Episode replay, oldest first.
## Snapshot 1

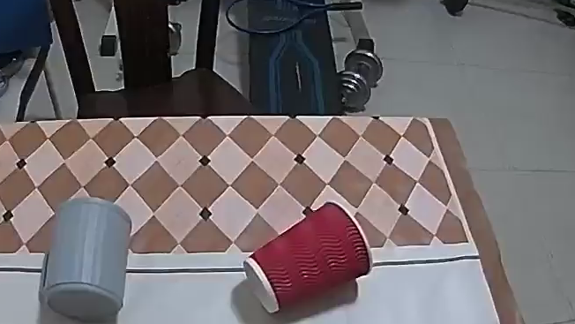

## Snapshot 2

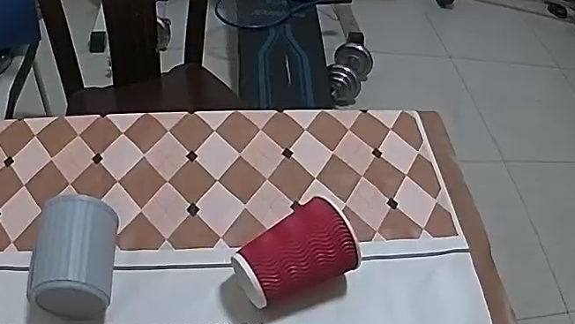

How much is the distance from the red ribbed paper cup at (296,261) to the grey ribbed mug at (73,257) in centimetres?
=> about 21.1 centimeters
